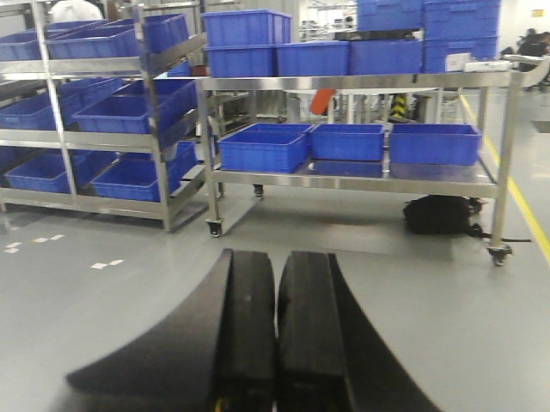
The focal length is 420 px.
Point to a wheeled steel trolley, then give the depth in m.
<361, 83>, 1.89 m
